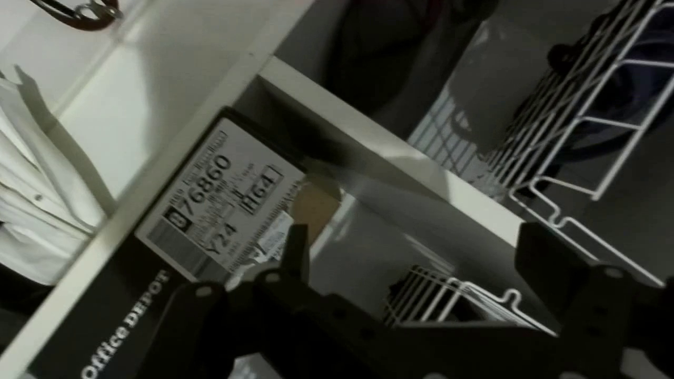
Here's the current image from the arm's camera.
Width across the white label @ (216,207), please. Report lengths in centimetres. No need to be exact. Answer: About 10 cm.
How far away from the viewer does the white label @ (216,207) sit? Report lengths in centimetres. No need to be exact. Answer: About 26 cm.
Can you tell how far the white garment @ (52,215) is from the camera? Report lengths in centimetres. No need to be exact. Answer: About 51 cm.
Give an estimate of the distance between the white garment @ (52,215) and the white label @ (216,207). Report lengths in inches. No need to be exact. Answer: About 15 in.
